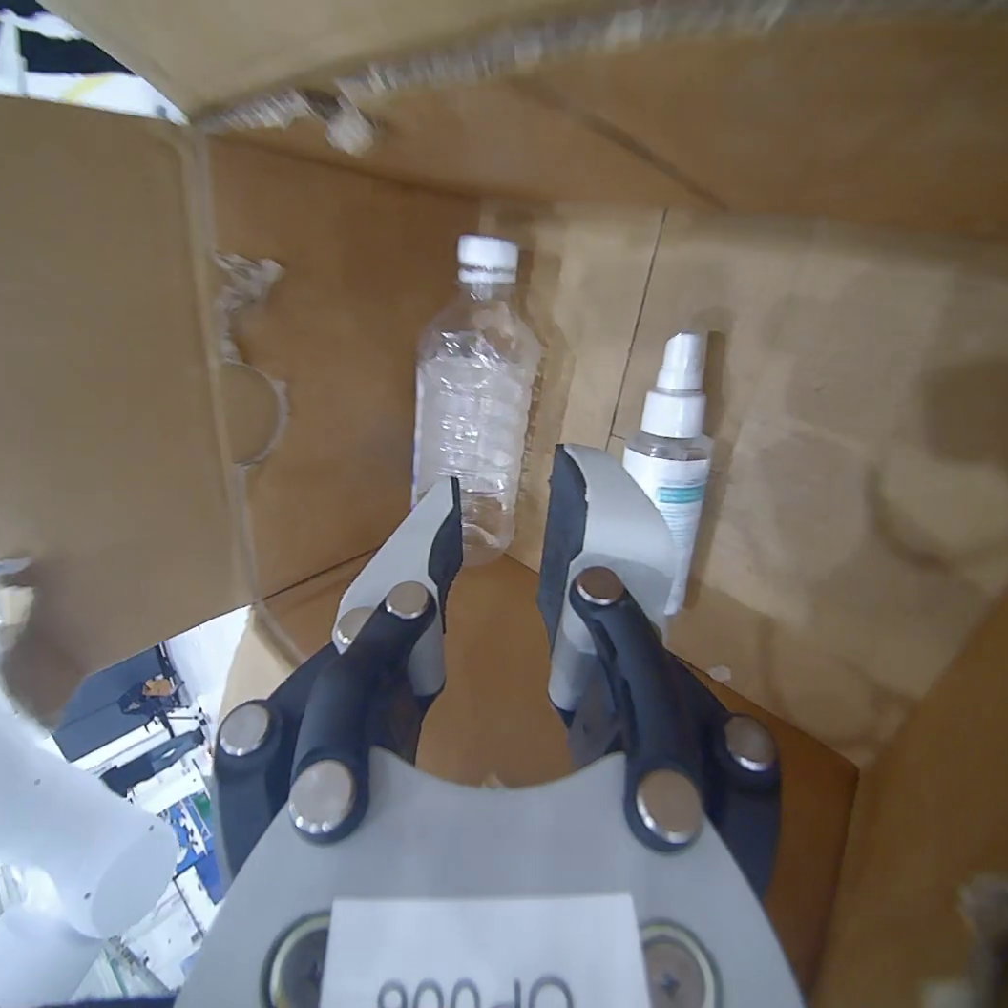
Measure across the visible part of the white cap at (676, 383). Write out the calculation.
Real size: about 4.4 cm
Endpoints: (670, 436), (682, 333)
Apparent size = sqrt((682 - 670)^2 + (436 - 333)^2) = 104 px
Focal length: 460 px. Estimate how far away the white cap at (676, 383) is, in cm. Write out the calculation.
Depth = focal length * real size / apparent size = 460 * 4.4 / 104 = 19.5 cm
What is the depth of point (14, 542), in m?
0.164
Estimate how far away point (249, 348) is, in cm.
20.5
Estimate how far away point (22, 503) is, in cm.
16.2
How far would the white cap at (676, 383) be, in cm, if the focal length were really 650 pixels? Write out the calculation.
Depth = focal length * real size / apparent size = 650 * 4.4 / 104 = 27.5 cm
